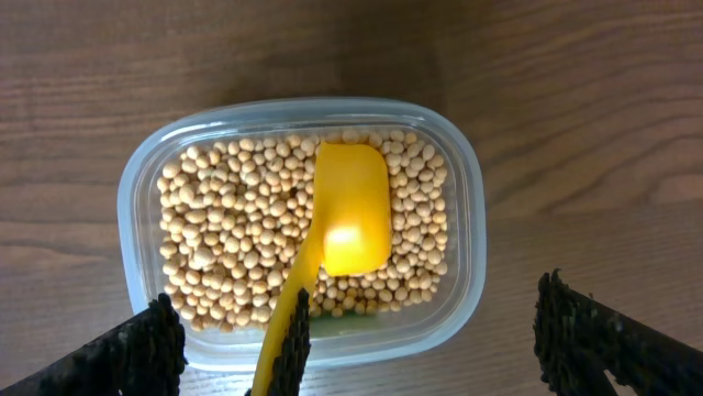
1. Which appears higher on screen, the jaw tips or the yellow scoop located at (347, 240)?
the yellow scoop located at (347, 240)
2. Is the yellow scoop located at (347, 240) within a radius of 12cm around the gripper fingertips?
yes
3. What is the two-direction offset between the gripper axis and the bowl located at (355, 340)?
0.3cm to the right, 6.1cm down
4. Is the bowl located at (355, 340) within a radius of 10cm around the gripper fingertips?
yes
